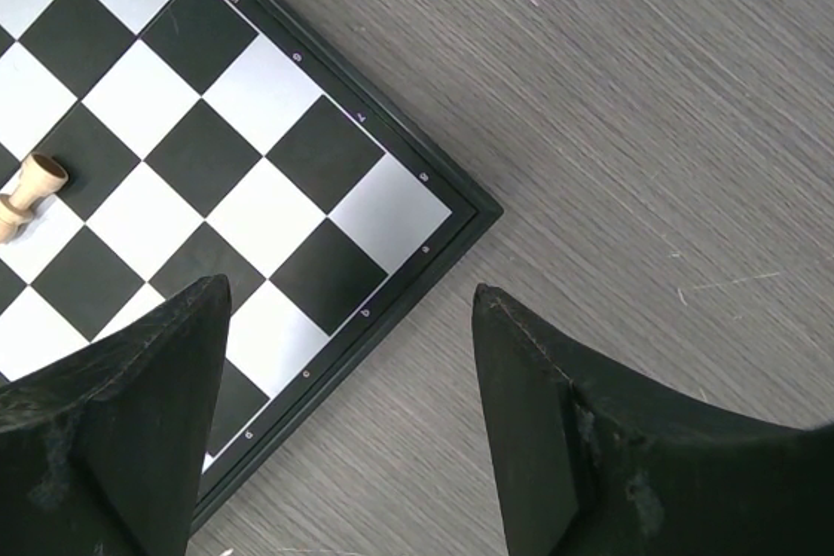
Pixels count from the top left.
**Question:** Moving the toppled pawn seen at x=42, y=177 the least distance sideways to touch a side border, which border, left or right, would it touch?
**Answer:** Left

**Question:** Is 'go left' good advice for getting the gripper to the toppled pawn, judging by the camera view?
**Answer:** Yes

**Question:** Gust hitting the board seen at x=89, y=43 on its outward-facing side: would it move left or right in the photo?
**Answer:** Right

